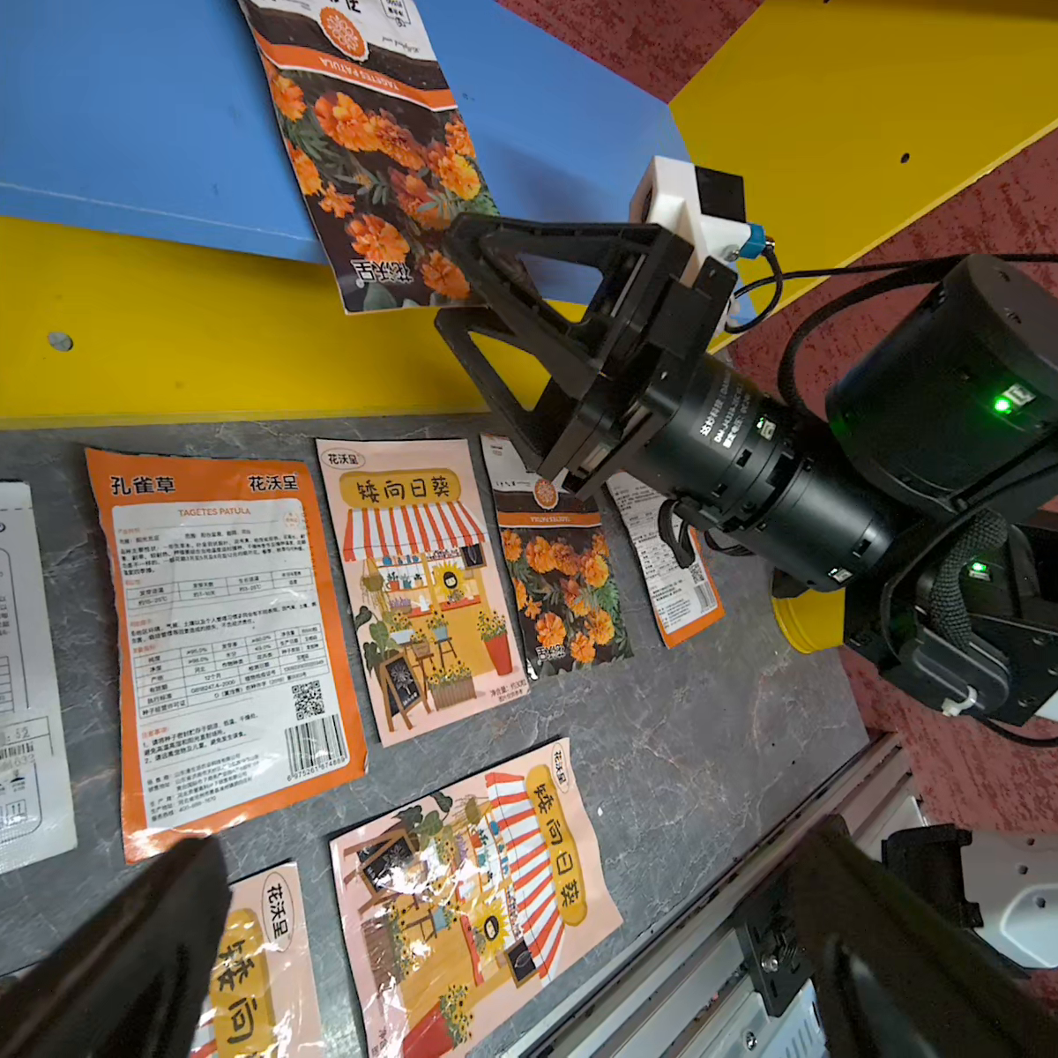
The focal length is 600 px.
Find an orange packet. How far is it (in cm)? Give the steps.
Position in the image: (241, 714)
Endpoints: (212, 459), (247, 819)
Apparent span = √((247 − 212)² + (819 − 459)²) = 362 px
True span ≈ 16.9 cm
Depth = focal length × true span / apparent span = 600 × 16.9 / 362 = 28.0 cm
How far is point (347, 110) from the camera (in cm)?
25.3
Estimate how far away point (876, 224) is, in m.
0.426
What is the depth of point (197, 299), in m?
0.332
